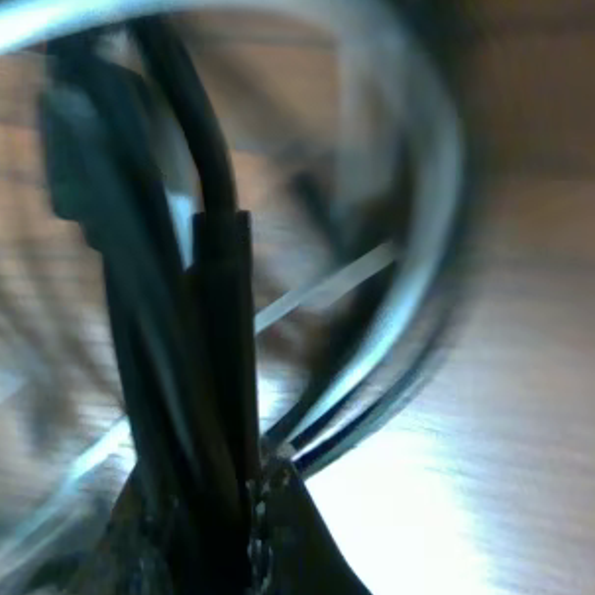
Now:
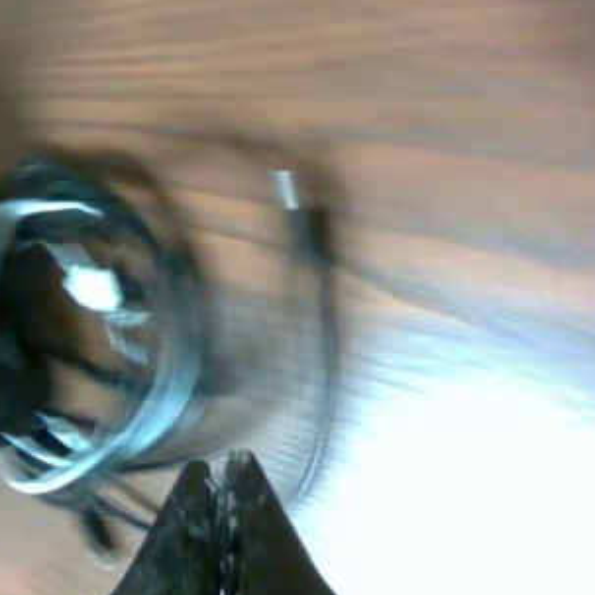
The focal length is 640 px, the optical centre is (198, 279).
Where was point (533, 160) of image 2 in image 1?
[316, 56]
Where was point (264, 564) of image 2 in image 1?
on the gripper
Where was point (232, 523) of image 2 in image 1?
on the gripper
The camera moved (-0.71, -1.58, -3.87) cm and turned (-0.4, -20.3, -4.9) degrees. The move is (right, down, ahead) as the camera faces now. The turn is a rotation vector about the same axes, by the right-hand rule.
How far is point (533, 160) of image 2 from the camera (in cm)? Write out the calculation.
In image 1: (316, 56)
Lens distortion: small
Without the rotation = (316, 56) rotated by (0.4, 20.3, 4.9) degrees = (603, 40)
Disparity in y = 40 - 160 = -120 px
Pixels from centre = 40 - 279 = -239 px
Depth = (focal length * move down - pixels from centre * move ahead) / disparity = (640 * (-1.58) - (-239) * (-3.87)) / (-120) = (-1011.2 - 924.93) / (-120) = -1936.13 / (-120) = 16.1 cm
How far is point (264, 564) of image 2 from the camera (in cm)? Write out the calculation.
In image 1: it moves with the camera, so can't triangulate
Depth by eye: about 6.4 cm
